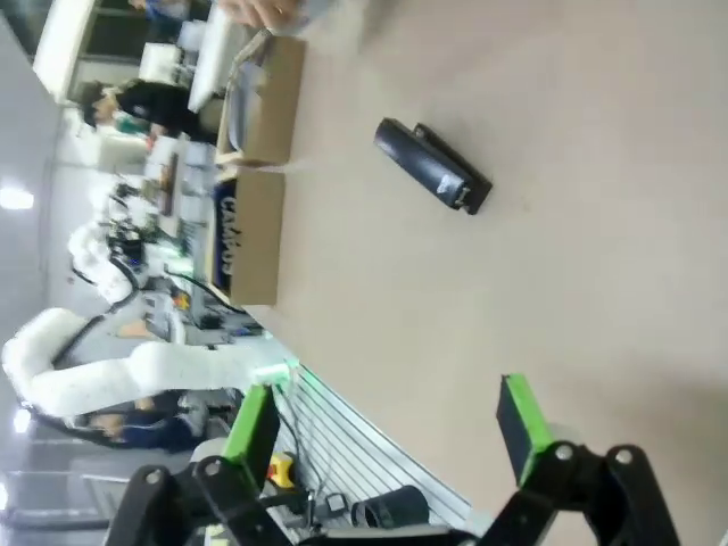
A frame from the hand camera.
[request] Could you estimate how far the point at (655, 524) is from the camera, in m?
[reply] 0.062m.
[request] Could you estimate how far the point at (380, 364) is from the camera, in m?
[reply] 0.453m.
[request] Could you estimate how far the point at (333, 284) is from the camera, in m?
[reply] 0.545m.
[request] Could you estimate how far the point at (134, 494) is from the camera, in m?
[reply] 0.080m.
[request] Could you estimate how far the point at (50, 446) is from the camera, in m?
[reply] 2.972m.
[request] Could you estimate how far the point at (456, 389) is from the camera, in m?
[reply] 0.354m.
